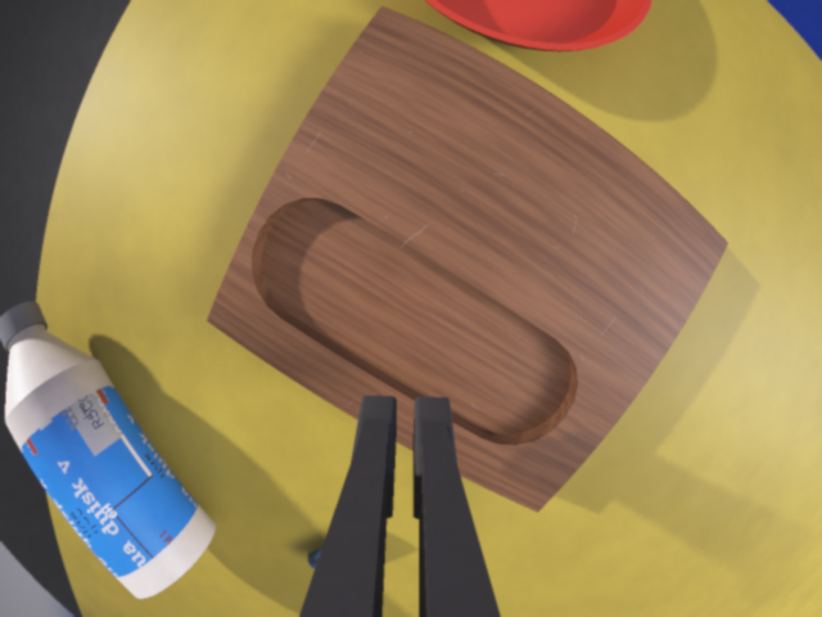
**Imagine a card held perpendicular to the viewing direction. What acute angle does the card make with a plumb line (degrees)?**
77

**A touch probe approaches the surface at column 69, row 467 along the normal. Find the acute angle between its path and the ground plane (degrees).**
50

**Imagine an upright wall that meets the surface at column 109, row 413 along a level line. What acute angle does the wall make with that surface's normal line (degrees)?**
79

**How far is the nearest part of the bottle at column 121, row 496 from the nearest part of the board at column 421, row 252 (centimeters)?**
7.8

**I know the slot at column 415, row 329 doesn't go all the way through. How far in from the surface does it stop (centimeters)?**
0.8

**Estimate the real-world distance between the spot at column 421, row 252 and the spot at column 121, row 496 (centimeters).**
16.6

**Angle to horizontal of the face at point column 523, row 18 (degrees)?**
0

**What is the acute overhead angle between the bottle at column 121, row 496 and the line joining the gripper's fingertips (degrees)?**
56

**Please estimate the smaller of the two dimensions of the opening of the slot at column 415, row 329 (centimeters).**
4.4

